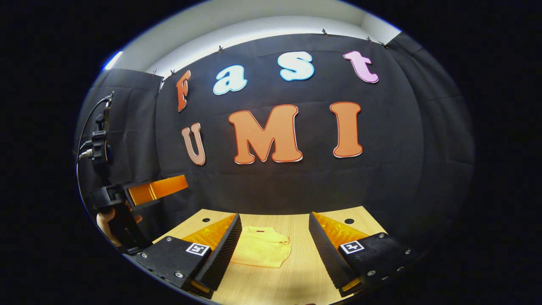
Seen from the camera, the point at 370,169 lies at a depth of 0.563 meters.
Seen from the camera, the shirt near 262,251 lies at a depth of 0.408 meters.
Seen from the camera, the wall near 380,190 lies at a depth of 0.569 meters.
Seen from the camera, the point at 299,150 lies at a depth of 0.618 meters.
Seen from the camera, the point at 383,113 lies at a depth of 0.488 meters.
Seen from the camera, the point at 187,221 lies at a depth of 0.638 meters.
